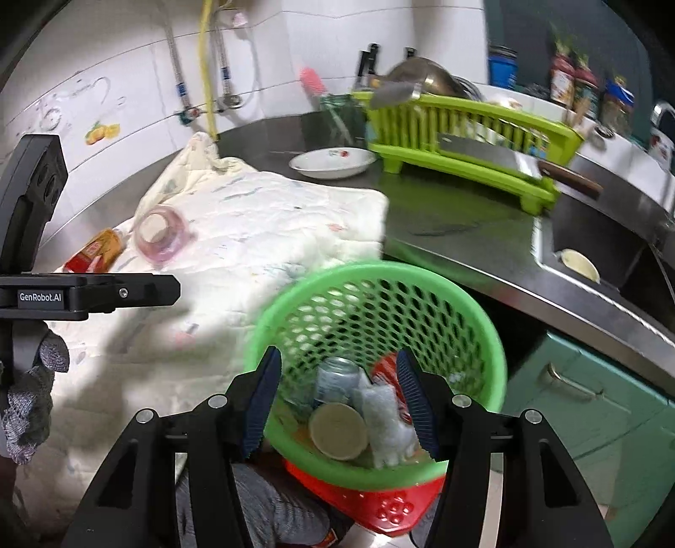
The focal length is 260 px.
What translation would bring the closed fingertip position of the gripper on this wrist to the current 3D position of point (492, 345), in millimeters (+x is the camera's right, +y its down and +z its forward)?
(163, 24, 103)

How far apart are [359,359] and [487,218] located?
1.072ft

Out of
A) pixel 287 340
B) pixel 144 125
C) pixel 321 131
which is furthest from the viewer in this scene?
pixel 321 131

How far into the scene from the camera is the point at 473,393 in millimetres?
239

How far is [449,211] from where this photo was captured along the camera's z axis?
14.66 inches

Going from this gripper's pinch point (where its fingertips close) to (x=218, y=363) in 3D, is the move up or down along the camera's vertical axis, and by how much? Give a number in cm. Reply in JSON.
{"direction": "down", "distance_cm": 4.7}

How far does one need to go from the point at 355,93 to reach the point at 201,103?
437 millimetres

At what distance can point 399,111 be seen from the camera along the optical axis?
39.0 cm

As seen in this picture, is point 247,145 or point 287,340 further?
point 247,145

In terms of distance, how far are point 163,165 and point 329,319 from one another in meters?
0.588

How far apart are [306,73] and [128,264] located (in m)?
0.642

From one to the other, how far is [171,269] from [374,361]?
0.375 metres

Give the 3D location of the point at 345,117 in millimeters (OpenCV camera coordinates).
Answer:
(26, -480, 623)

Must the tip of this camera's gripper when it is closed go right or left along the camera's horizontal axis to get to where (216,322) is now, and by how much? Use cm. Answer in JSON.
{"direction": "left", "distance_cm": 12.6}

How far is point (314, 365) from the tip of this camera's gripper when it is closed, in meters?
0.275

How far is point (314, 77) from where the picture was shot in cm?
54.0

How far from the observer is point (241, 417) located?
73 millimetres

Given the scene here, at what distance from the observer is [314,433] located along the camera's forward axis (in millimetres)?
279

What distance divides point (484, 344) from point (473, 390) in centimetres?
5.3

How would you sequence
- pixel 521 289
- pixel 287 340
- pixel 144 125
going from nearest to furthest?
pixel 521 289
pixel 287 340
pixel 144 125

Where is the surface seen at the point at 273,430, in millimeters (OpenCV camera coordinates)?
(-55, 125, 197)

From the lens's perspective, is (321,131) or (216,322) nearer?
(216,322)

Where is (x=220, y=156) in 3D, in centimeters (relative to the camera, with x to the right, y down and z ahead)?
(-33.8, -38.1, 63.4)

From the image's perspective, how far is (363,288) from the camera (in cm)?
35.5

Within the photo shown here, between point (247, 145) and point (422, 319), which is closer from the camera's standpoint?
point (422, 319)

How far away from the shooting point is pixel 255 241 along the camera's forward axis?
1.088 feet

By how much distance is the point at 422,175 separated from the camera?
0.482 metres
